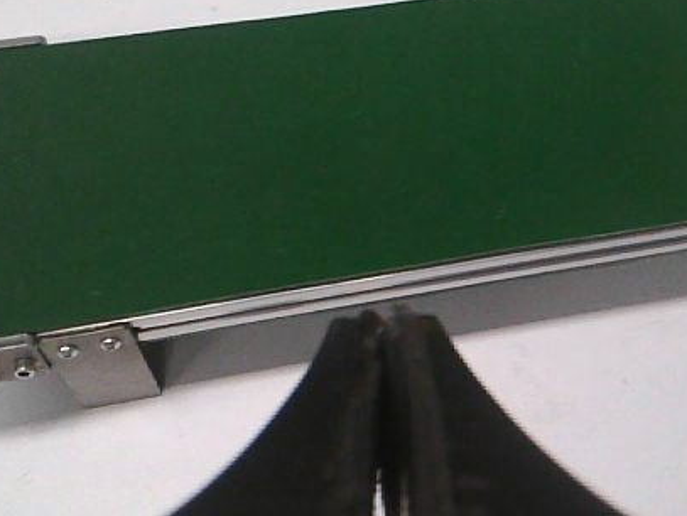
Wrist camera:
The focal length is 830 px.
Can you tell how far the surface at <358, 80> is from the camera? Approximately 0.379 metres
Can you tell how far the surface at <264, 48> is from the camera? Approximately 0.389 metres
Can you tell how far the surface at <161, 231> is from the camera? Approximately 0.340 metres
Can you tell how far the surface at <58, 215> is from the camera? Approximately 0.345 metres
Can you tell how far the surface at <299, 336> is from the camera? Approximately 0.395 metres
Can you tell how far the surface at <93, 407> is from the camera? Approximately 0.379 metres
